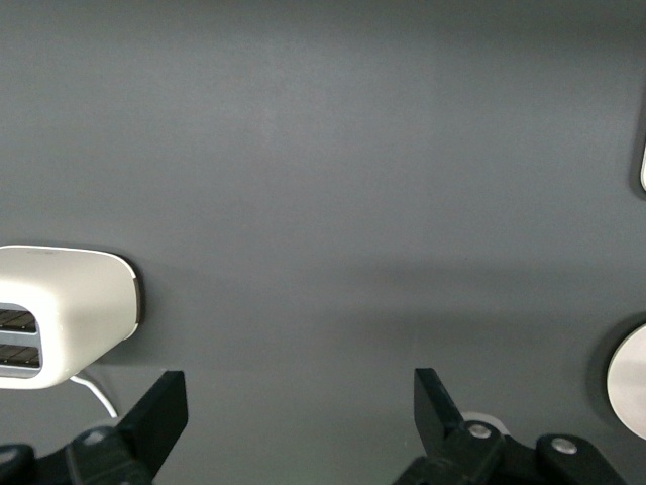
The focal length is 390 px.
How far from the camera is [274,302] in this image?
0.561 m

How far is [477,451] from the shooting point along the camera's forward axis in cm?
9.8

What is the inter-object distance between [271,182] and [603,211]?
0.438 meters

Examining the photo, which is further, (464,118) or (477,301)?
(477,301)

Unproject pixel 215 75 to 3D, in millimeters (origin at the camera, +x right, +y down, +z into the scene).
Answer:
(-144, -223, 506)

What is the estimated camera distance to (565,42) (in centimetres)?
47.0

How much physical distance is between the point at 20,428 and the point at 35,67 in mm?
561

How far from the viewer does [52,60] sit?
1.694 ft

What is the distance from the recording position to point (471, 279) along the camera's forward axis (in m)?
0.534

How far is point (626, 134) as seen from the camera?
0.485 m

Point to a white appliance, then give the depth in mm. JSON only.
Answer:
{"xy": [63, 314], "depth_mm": 421}

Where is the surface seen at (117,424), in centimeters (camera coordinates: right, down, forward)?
(-6.2, 5.3, 11.5)

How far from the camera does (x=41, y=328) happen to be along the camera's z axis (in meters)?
0.415

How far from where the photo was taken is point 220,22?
493 millimetres

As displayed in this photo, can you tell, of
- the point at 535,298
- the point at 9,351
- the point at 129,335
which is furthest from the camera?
the point at 129,335

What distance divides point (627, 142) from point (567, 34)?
0.153 metres

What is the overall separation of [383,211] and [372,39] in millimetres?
215
